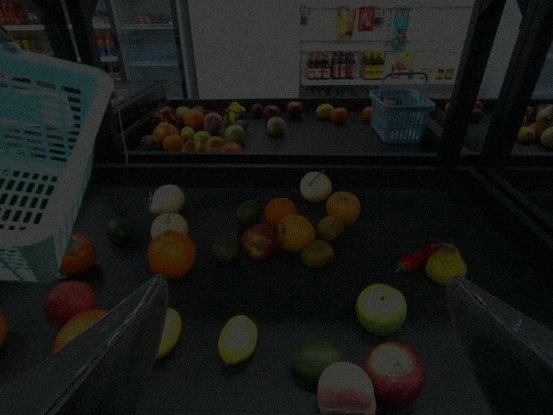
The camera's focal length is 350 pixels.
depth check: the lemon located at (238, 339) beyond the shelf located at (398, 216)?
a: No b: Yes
a
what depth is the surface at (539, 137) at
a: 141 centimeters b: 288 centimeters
a
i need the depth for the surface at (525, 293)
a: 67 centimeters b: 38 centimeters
a
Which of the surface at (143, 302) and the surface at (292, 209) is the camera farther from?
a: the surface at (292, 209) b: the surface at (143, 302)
a
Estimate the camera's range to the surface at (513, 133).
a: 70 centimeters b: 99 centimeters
b
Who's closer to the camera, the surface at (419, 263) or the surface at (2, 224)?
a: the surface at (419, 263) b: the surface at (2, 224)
b
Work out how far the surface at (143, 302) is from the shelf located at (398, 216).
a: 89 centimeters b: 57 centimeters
a
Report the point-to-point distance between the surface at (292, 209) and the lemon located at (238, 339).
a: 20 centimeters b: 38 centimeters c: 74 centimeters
b
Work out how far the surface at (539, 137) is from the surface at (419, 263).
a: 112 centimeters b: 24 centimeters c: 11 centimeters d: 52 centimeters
a
